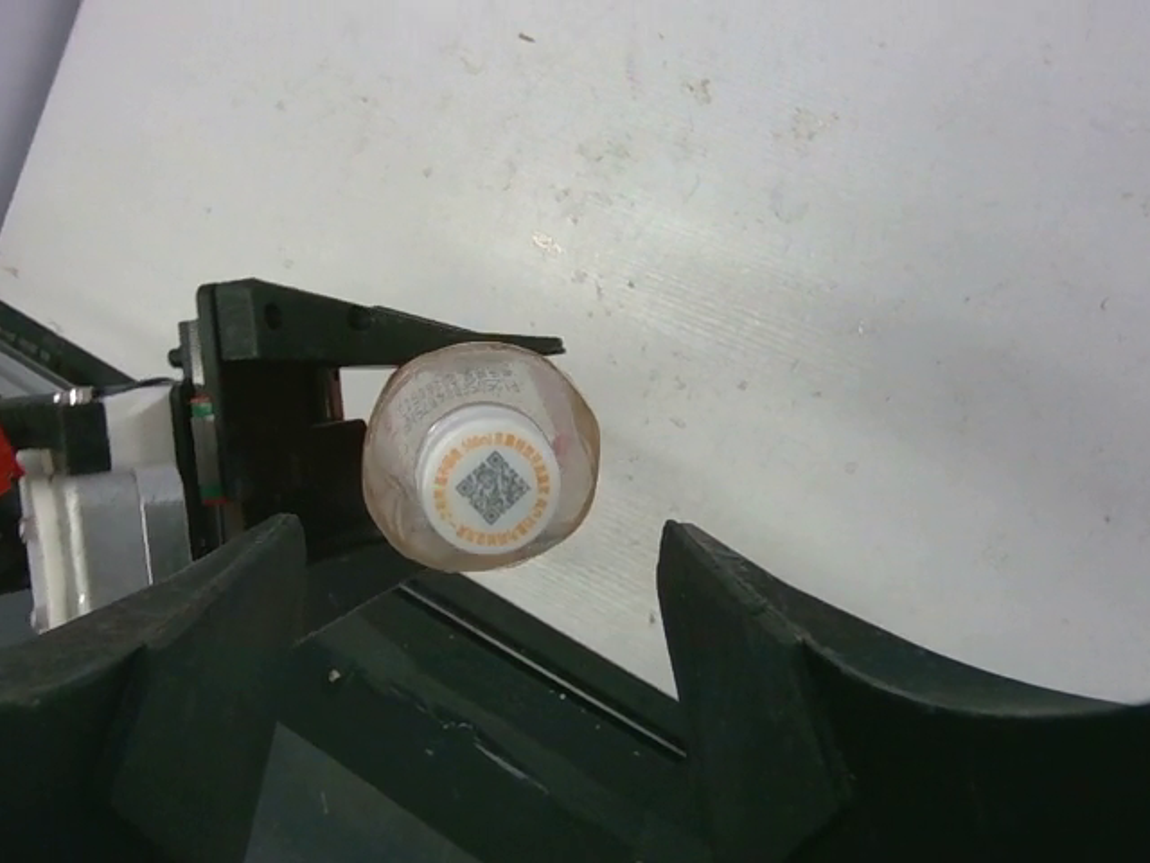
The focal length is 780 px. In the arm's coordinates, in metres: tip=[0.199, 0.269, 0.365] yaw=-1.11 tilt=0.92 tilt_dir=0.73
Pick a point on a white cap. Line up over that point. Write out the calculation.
White cap: at (486, 471)
Where the gripper would land: (677, 461)
Offset right in the picture ≈ -0.002 m
Offset up in the picture ≈ 0.010 m
Picture right, in the arm's axes = (cos(yaw), sin(yaw)) = (cos(-1.11), sin(-1.11)) = (0.445, -0.896)
Picture up, in the arm's axes = (-sin(yaw), cos(yaw)) = (0.896, 0.445)
Move = offset right · picture right + offset up · picture up = -0.002 · (0.445, -0.896) + 0.010 · (0.896, 0.445) = (0.008, 0.006) m
Goal = tip + move = (0.199, 0.269) + (0.008, 0.006) = (0.207, 0.275) m
Length of the move = √(0.008² + 0.006²) = 0.010 m
Lined up before moving (within 0.02 m)? 0.010 < 0.02, so yes
